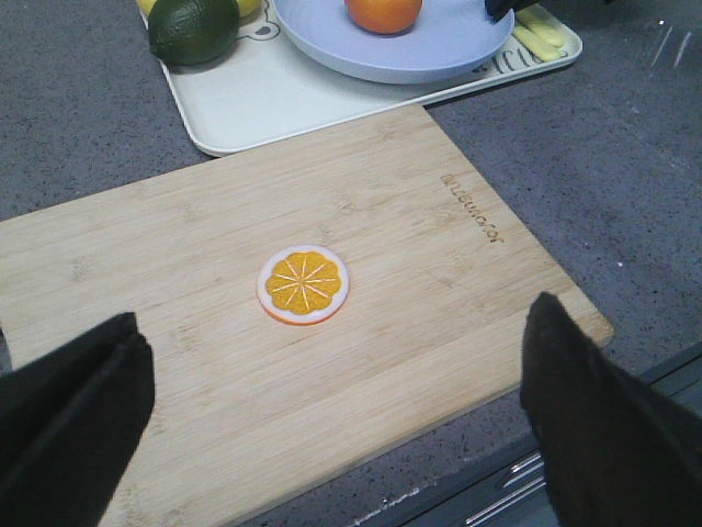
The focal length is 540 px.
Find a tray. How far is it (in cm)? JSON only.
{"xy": [267, 93], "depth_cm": 47.5}
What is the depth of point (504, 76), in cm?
48.5
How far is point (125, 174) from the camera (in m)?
0.411
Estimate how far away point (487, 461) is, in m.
0.293
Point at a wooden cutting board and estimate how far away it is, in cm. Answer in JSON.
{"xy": [269, 405], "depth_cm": 28.8}
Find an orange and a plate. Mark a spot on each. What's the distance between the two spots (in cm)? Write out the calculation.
Orange: at (303, 280), depth ≈ 33.3 cm
Plate: at (454, 35), depth ≈ 53.7 cm
Offset across the image ≈ 26.3 cm
Depth offset = 53.7 − 33.3 = 20.4 cm
Total distance = √(offset across the image² + depth offset²) = √(26.3² + 20.4²) = 33.3 cm
